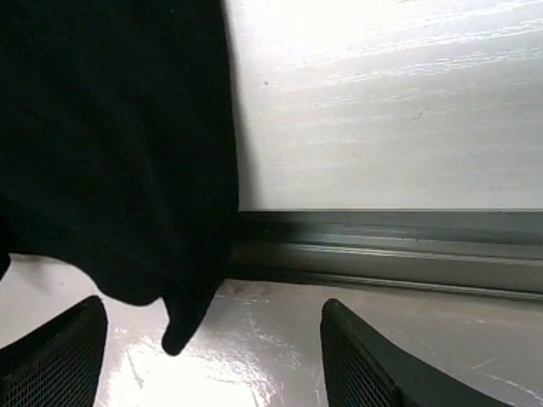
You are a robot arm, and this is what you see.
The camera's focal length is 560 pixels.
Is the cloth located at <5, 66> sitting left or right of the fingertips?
Left, that's it.
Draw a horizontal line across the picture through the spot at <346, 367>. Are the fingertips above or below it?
In the picture, the fingertips are above the spot at <346, 367>.
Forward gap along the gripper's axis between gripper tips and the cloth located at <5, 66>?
Still 0.073 m.
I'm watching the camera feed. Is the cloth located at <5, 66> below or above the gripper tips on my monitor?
The cloth located at <5, 66> appears above the gripper tips in the photo.
